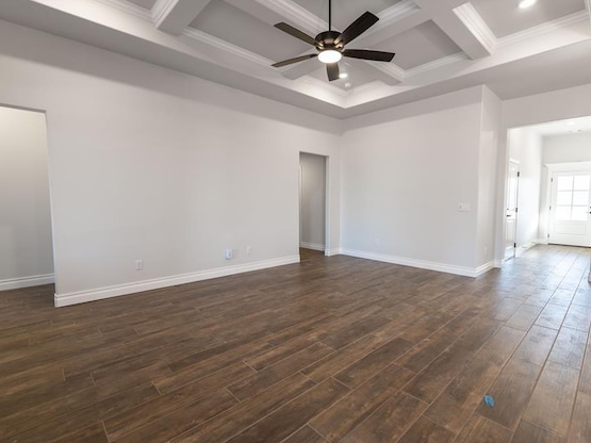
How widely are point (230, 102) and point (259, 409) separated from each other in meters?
4.35

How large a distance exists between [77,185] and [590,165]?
10892 millimetres

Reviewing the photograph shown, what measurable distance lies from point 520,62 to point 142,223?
5.47 m

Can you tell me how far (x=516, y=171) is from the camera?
6138 millimetres

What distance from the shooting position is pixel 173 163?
418 cm

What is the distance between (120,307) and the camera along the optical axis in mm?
3434

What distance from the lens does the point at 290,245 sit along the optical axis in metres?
5.65

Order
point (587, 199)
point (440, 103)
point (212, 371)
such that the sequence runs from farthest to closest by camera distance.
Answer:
point (587, 199) > point (440, 103) > point (212, 371)

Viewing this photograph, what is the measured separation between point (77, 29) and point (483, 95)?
546 centimetres

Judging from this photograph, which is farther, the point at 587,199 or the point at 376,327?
the point at 587,199

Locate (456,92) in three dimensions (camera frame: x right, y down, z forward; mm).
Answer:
(2697, -2159, 4561)

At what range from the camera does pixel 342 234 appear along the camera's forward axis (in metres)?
6.60

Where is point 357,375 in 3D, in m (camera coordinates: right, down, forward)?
(0.46, 1.12, 2.04)

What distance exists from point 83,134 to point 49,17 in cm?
115

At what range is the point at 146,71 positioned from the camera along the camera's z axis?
154 inches

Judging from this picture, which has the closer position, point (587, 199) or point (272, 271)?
point (272, 271)

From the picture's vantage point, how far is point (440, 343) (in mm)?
2441

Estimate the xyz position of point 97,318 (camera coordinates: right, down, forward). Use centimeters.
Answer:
(-208, 103, 312)

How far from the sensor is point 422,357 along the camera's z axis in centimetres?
224

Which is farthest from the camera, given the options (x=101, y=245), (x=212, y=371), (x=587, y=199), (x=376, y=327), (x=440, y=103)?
(x=587, y=199)

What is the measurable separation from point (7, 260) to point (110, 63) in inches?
122

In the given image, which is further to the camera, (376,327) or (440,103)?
(440,103)

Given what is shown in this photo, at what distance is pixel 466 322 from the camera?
9.32 feet
